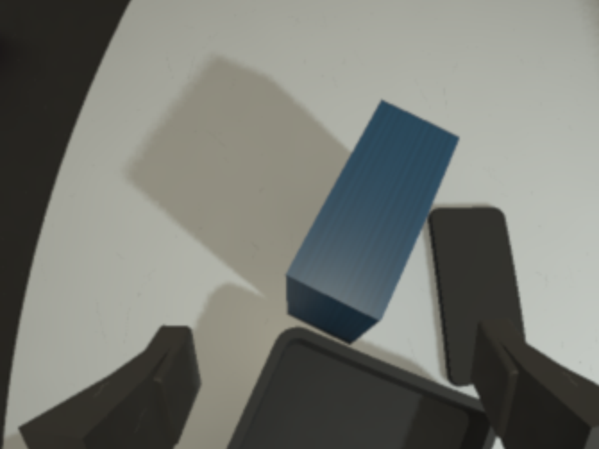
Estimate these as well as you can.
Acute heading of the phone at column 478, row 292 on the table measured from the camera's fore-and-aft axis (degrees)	6°
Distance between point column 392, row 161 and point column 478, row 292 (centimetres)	16 centimetres
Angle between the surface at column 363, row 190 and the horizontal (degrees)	0°
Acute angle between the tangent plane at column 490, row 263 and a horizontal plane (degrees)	0°
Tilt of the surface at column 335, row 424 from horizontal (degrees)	0°
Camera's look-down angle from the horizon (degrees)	69°
